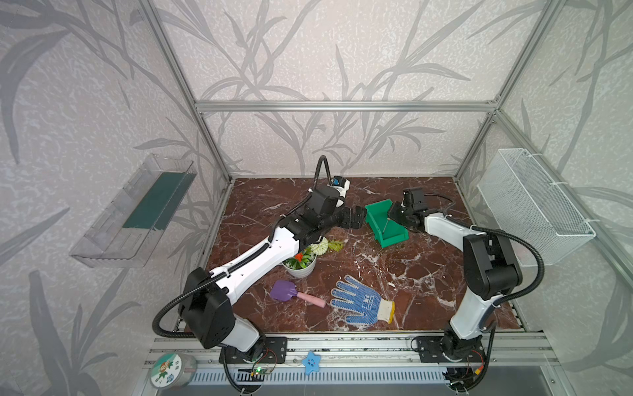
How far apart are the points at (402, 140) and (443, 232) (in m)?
0.613
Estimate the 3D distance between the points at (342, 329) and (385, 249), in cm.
34.5
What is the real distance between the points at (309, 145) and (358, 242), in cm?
50.0
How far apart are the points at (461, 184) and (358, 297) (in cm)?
82.8
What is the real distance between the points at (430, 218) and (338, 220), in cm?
26.3
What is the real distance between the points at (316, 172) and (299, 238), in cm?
16.5
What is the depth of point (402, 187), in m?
1.202
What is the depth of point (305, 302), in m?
0.847
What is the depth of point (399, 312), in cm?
82.9
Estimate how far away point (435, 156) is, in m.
1.202
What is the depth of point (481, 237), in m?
0.545
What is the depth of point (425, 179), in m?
1.232
